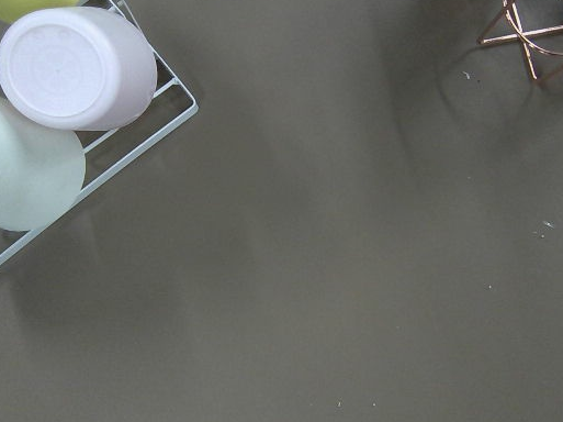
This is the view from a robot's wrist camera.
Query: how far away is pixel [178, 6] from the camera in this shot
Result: About 41.8 cm
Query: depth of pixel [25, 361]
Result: About 38.4 cm
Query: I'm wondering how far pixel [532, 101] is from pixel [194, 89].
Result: About 27.8 cm
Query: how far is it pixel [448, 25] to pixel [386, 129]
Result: About 10.5 cm
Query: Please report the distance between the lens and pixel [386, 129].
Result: About 40.9 cm
